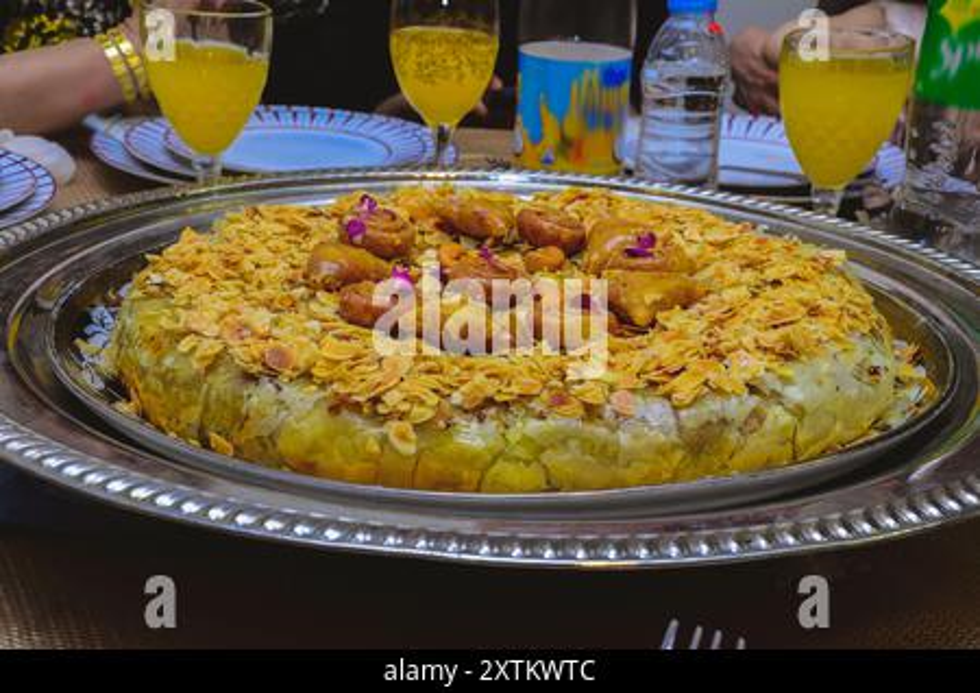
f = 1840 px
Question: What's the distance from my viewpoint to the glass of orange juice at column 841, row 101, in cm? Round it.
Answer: The glass of orange juice at column 841, row 101 sits about 121cm away.

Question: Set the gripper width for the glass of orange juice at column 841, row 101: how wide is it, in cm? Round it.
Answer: I'd put it at 8cm.

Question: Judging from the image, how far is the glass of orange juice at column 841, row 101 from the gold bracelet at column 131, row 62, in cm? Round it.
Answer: I'd say 59cm.

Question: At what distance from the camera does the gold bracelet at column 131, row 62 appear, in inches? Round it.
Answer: Approximately 58in.

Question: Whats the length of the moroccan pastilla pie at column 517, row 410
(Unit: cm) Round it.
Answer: around 41cm

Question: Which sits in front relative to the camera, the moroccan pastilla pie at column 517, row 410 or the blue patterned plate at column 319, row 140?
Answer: It looks like the moroccan pastilla pie is nearer.

